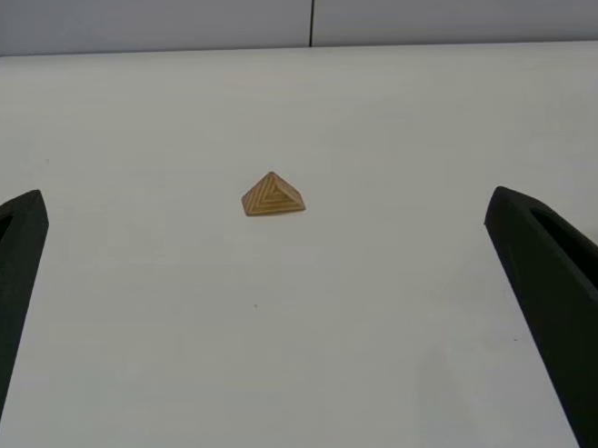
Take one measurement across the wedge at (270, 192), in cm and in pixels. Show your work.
Physical size ≈ 4.4 cm
Edges: (242, 197), (297, 189)
Size in pixels = √((297 - 242)² + (197 - 189)²) = 56 px
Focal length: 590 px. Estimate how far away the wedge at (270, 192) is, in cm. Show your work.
Distance from the camera = focal length · physical size / size in pixels = 590 · 4.4 / 56 = 46.4 cm
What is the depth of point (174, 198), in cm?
48.0
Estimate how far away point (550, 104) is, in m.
0.590
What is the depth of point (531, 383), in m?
0.337
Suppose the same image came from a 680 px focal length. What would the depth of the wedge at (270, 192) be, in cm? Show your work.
Distance from the camera = focal length · physical size / size in pixels = 680 · 4.4 / 56 = 53.4 cm
